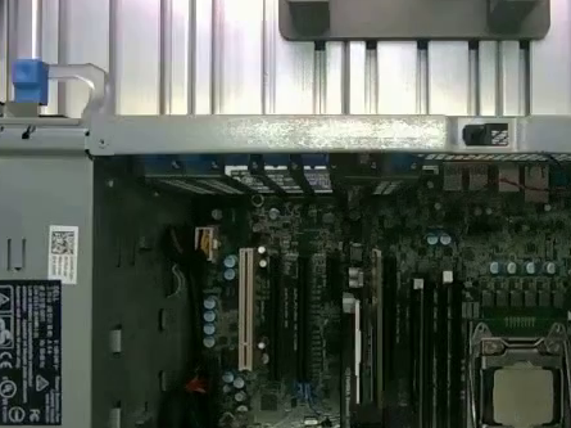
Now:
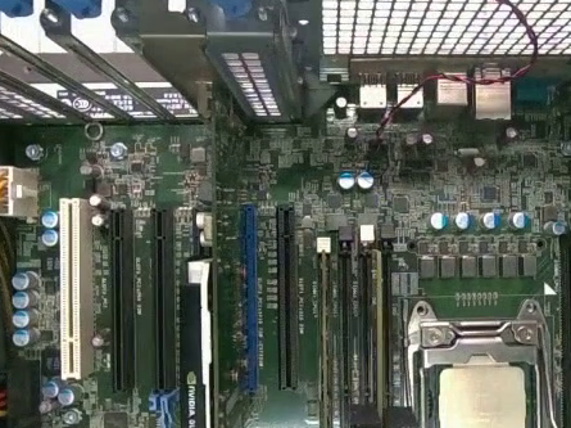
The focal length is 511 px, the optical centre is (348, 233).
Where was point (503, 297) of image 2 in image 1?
[538, 321]
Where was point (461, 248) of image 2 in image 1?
[510, 286]
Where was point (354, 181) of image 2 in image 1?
[438, 239]
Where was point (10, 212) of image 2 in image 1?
[210, 258]
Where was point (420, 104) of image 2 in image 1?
[485, 188]
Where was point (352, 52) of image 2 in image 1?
[443, 159]
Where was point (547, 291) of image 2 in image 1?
[570, 317]
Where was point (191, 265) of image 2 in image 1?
[345, 300]
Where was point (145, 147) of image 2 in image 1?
[292, 211]
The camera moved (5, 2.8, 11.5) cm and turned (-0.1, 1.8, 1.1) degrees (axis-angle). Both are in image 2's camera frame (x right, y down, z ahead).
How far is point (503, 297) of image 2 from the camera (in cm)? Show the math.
Match in image 1: (538, 321)
Lens distortion: small
Without the rotation = (538, 321) rotated by (0.1, -1.8, -1.1) degrees = (521, 316)
Parallax in y = 316 − 297 = 19 px
Pixels from centre = 316 − 233 = 83 px
Depth = (focal length × move down − pixels from centre × move ahead) ÷ parallax = (511 × 2.8 − 83 × 11.5) ÷ 19 = (1430.8 − 954.5) ÷ 19 = 476.3 ÷ 19 = 25.1 cm
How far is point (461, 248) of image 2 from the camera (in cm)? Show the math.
Match in image 1: (510, 286)
Lens distortion: small
Without the rotation = (510, 286) rotated by (0.1, -1.8, -1.1) degrees = (493, 282)
Parallax in y = 282 − 248 = 34 px
Pixels from centre = 282 − 233 = 49 px
Depth = (focal length × move down − pixels from centre × move ahead) ÷ parallax = (511 × 2.8 − 49 × 11.5) ÷ 34 = (1430.8 − 563.5) ÷ 34 = 867.3 ÷ 34 = 25.5 cm
